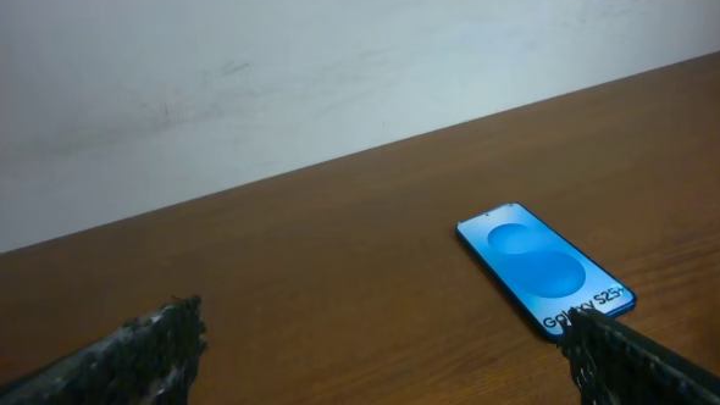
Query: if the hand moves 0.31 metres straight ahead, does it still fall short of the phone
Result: no
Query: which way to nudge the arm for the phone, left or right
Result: right
